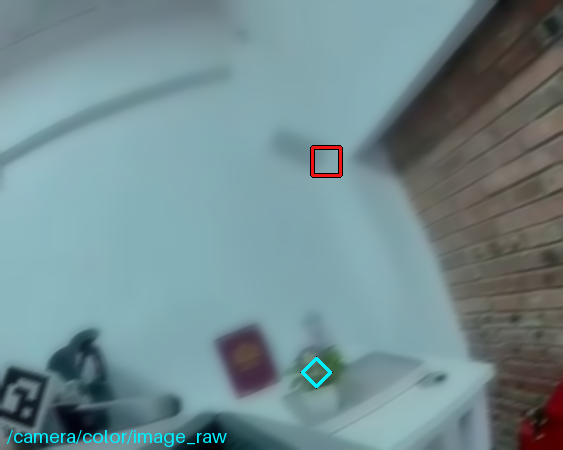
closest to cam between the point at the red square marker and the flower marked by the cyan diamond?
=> The flower marked by the cyan diamond.
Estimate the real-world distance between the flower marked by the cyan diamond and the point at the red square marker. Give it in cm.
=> About 82.5 centimetres.
